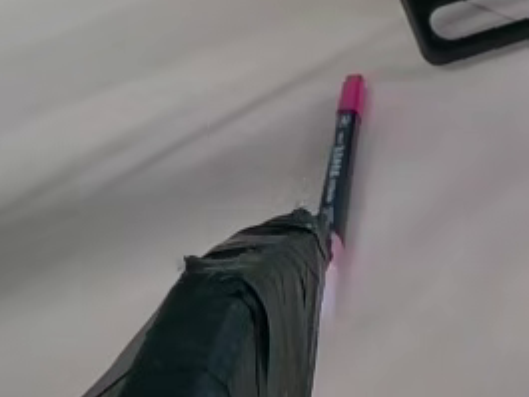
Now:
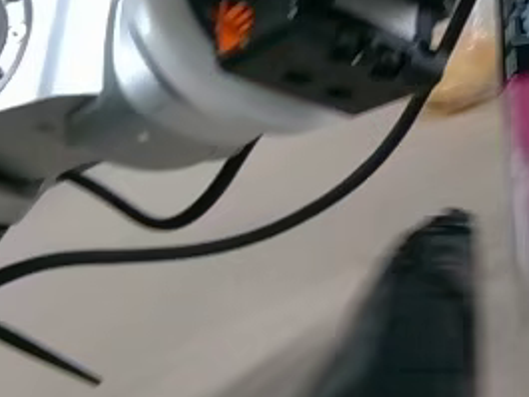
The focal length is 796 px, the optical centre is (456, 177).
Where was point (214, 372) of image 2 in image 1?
out of view
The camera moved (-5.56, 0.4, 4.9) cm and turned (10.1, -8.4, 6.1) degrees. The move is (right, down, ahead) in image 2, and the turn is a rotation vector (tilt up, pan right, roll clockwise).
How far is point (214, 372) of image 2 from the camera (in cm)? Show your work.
Same point in image 1: out of view, so can't triangulate
Depth ≈ 32.9 cm
